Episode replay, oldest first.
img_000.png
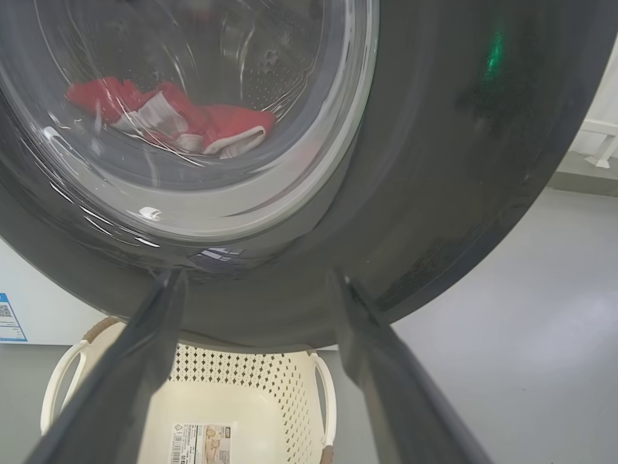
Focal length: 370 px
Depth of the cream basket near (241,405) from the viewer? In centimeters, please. 53.0 cm
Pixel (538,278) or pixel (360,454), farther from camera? Pixel (538,278)
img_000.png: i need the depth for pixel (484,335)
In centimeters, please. 76.6 cm
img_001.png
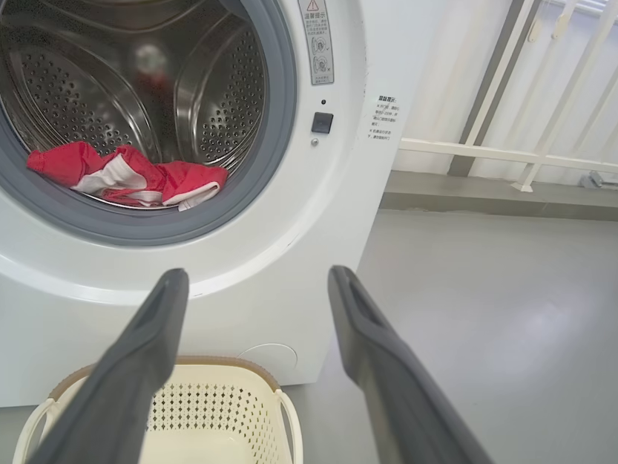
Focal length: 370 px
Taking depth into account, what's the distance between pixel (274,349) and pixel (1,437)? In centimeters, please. 41.7 cm
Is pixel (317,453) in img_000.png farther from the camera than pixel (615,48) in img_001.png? No
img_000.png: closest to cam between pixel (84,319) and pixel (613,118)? Pixel (84,319)
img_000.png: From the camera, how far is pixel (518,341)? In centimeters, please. 77.7 cm
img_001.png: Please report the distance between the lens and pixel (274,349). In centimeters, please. 57.0 cm
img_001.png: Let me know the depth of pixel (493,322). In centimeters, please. 95.5 cm
